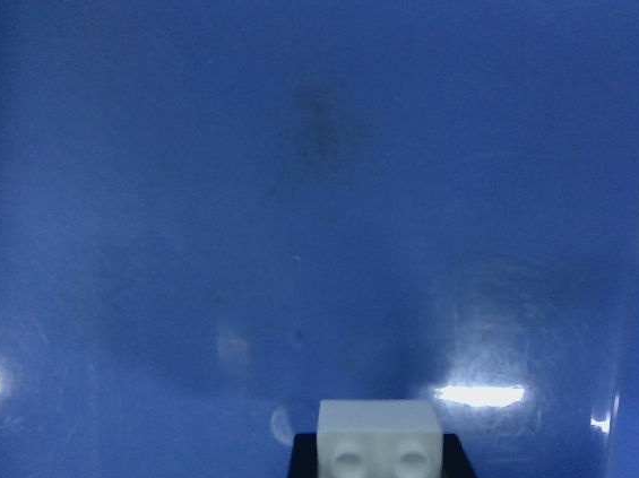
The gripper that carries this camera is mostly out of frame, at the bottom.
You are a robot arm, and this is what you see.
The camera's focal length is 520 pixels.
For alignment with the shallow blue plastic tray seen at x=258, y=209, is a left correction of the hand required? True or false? True.
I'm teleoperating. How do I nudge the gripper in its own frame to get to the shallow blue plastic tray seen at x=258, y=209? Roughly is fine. 0.04 meters left, 0.08 meters up and 0.01 meters forward.
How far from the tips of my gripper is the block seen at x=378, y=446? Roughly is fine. About 0.03 meters.
